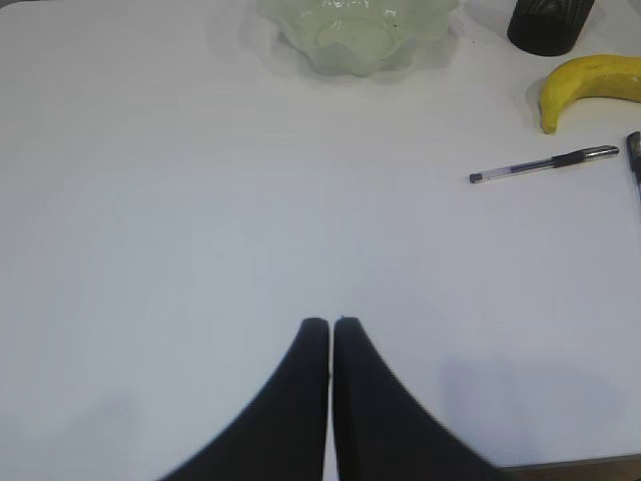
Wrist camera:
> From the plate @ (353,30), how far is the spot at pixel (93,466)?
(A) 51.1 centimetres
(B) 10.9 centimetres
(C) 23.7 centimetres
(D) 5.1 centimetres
(A) 51.1 centimetres
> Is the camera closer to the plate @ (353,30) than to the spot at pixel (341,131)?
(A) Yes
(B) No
(B) No
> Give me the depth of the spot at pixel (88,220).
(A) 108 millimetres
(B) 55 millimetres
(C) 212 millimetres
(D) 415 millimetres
(D) 415 millimetres
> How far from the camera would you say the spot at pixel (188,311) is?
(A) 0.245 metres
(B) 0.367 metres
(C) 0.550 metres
(B) 0.367 metres
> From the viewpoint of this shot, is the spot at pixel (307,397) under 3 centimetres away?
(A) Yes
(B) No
(B) No
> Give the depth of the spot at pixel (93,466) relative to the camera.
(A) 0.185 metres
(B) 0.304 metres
(B) 0.304 metres
